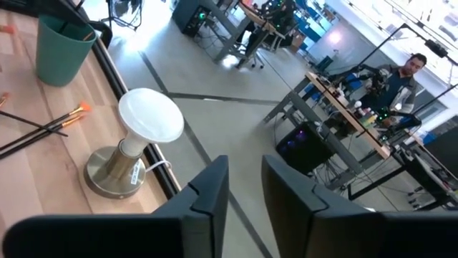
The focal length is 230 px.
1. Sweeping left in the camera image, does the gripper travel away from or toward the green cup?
toward
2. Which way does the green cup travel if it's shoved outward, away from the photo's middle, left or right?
left
